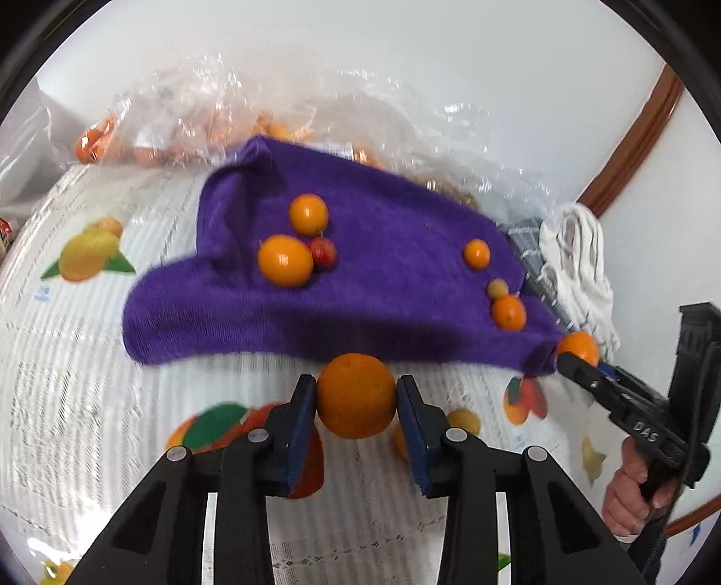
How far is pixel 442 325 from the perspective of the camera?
0.558 ft

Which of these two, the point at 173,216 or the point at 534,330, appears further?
the point at 534,330

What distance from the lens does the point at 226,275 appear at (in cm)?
13.6

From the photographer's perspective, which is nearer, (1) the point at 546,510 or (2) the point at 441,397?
(1) the point at 546,510

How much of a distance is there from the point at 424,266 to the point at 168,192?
0.819 feet

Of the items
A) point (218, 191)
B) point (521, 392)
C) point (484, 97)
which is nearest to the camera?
point (218, 191)

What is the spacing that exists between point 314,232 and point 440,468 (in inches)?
7.20

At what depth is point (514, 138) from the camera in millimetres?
372

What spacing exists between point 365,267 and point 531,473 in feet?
0.62

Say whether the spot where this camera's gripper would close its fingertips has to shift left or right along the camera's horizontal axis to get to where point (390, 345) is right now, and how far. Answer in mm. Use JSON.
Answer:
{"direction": "right", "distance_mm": 21}

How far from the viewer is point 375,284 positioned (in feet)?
0.70

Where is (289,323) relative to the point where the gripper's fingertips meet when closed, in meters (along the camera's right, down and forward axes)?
(-0.034, -0.029, 0.007)

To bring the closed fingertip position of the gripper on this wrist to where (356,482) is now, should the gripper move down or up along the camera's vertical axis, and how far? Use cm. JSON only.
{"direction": "down", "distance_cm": 5.7}

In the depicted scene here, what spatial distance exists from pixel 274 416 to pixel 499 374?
0.21 metres

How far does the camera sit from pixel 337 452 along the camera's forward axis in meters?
0.14

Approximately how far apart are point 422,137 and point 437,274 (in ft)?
0.68

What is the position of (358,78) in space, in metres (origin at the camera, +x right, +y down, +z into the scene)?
(0.003, -0.294, 0.255)

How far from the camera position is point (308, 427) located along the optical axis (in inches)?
3.75

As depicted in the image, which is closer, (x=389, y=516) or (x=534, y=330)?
(x=389, y=516)

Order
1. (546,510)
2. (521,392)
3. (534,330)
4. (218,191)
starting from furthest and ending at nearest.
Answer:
(534,330)
(521,392)
(218,191)
(546,510)

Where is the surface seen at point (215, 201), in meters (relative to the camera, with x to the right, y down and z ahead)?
(-0.094, -0.074, 0.157)

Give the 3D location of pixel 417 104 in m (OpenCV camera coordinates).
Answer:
(0.080, -0.271, 0.280)

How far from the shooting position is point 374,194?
0.29m

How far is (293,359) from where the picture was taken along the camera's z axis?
0.516ft

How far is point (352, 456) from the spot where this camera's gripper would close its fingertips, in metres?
0.04

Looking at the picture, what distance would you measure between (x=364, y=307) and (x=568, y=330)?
0.33 meters

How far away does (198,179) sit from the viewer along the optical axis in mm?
209
